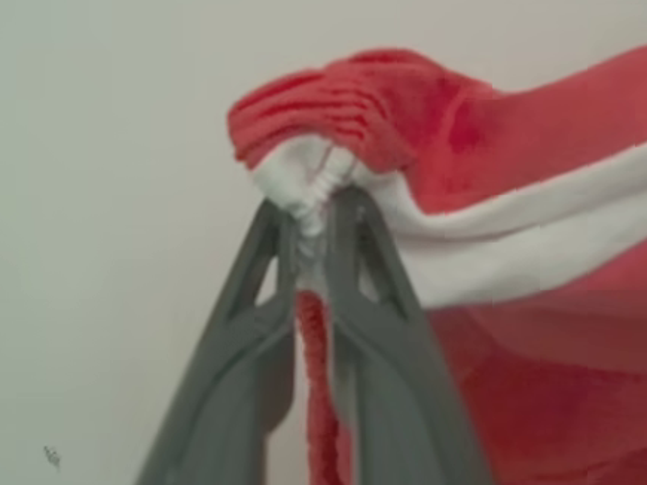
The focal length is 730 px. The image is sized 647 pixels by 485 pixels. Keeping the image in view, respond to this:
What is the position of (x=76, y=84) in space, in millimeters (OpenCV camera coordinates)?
(-83, -53, 237)

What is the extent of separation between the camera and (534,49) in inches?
13.16

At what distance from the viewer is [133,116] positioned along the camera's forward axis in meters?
0.249

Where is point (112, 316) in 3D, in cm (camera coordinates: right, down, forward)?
(-7.6, 2.6, 26.1)

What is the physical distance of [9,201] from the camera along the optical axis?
0.234 metres

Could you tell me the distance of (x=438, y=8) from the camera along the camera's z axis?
302 mm

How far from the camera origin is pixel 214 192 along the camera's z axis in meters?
0.270

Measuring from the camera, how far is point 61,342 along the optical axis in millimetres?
253

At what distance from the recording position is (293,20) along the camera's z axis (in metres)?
0.270

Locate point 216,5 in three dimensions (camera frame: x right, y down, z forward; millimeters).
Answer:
(-39, -86, 255)

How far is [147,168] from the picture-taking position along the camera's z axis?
25.5 cm

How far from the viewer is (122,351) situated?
26.5cm
